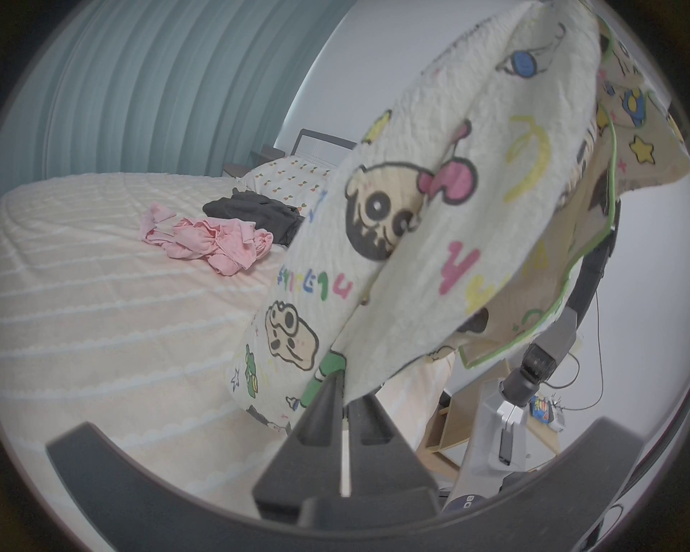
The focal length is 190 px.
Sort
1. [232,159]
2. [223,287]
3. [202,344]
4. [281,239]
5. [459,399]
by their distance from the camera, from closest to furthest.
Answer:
[202,344] → [223,287] → [281,239] → [459,399] → [232,159]

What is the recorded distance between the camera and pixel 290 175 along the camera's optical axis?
912 millimetres

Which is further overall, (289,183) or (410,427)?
(289,183)

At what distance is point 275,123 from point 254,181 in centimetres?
78.2

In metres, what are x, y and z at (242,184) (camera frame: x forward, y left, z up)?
(0.937, 0.589, 0.532)

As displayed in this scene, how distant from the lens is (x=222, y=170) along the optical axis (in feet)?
3.930

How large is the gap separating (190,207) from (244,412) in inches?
26.85

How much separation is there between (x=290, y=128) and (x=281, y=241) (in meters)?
1.187

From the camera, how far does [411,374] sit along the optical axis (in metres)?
0.399

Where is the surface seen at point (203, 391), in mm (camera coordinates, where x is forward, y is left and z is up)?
(194, 195, -161)

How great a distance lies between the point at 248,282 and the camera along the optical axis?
402 mm

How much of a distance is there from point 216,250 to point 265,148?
139.0 centimetres

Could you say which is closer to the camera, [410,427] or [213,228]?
[410,427]

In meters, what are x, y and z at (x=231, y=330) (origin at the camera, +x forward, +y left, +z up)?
(0.292, 0.198, -0.098)

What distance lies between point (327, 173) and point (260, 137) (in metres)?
0.945

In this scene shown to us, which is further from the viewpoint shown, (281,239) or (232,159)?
(232,159)

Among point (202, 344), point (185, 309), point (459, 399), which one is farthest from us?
point (459, 399)

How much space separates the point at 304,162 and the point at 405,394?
116.6 cm

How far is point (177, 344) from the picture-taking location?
221 mm

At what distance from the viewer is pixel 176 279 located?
0.306 meters

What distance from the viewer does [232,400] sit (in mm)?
206

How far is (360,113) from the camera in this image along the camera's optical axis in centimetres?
81.0

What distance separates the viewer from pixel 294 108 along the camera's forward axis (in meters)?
1.125
